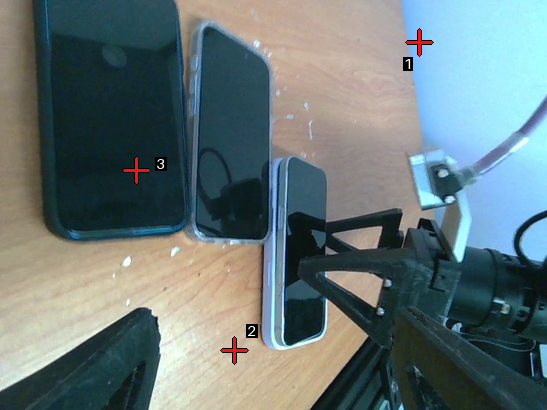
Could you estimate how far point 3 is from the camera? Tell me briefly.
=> Its depth is about 176 mm.
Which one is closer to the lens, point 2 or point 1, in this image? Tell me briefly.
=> Point 2.
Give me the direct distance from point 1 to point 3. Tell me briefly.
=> roughly 696 mm
